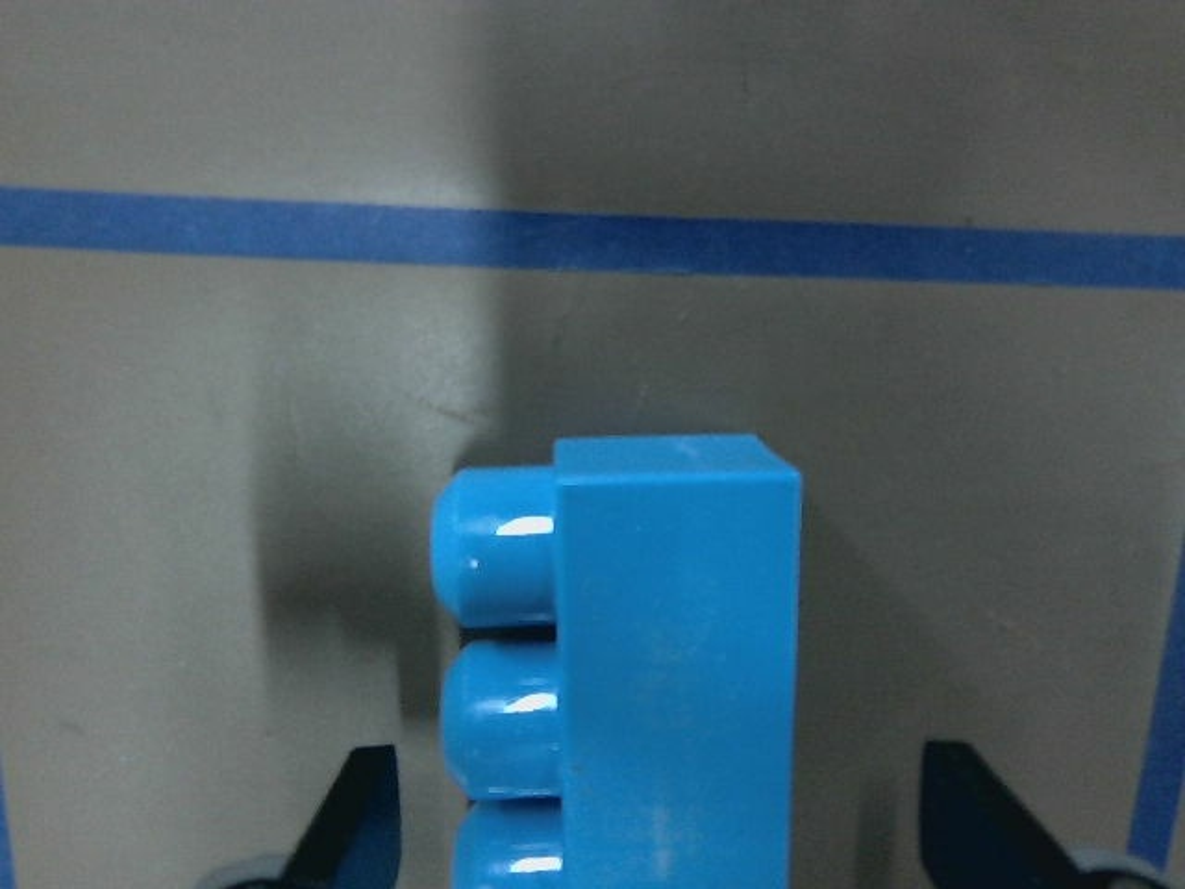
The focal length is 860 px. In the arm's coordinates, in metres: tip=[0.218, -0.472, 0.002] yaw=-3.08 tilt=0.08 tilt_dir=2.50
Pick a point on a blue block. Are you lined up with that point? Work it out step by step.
Blue block: at (619, 751)
Spot straight below the gripper: (664, 756)
Gap right in the image ≈ -0.010 m
Gap up in the image ≈ 0.014 m
Image right, in the arm's axes = (cos(yaw), sin(yaw)) = (cos(-3.08), sin(-3.08)) = (-0.998, -0.062)
Image up, in the arm's axes = (-sin(yaw), cos(yaw)) = (0.062, -0.998)
Move = gap right · image right + gap up · image up = -0.010 · (-0.998, -0.062) + 0.014 · (0.062, -0.998) = (0.011, -0.013) m
Goal = tip + move = (0.218, -0.472) + (0.011, -0.013) = (0.229, -0.485) m
Distance to move = √(0.011² + (-0.013)²) = 0.017 m
Lined up (within 0.02 m)? 0.017 < 0.02, so yes
